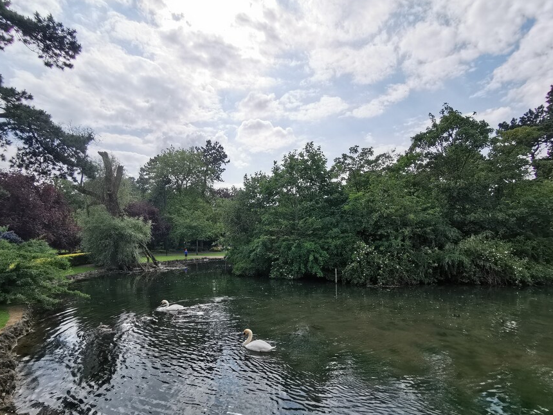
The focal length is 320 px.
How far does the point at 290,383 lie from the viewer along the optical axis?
8015 millimetres

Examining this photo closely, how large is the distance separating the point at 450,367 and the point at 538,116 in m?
49.1

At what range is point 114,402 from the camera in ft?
22.5

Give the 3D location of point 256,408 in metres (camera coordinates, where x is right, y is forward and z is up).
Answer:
(-0.44, 6.79, -4.37)

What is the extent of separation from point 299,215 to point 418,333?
16306 millimetres

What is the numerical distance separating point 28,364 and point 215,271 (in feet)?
79.1

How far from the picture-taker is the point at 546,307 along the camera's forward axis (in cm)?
1579

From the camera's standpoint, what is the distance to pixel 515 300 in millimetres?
17704

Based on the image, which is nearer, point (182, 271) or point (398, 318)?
point (398, 318)

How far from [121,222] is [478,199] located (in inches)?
1213

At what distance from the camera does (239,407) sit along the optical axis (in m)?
6.79

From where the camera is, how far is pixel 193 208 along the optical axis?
5604cm

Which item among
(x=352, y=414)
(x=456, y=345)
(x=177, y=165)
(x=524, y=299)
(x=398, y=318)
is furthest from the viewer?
(x=177, y=165)

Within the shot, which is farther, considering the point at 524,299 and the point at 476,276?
the point at 476,276

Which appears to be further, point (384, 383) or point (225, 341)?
point (225, 341)

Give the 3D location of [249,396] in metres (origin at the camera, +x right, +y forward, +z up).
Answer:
(-0.64, 7.33, -4.42)

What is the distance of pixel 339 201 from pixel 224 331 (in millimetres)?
17658

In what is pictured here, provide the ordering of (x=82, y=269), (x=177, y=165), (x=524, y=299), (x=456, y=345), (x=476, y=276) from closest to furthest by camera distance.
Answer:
(x=456, y=345) → (x=524, y=299) → (x=476, y=276) → (x=82, y=269) → (x=177, y=165)

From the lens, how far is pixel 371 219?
23866mm

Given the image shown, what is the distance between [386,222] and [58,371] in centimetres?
2104

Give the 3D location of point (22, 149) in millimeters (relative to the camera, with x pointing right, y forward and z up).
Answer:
(-12323, 15440, 2794)

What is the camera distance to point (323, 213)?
2669 cm

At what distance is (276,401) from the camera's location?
705cm
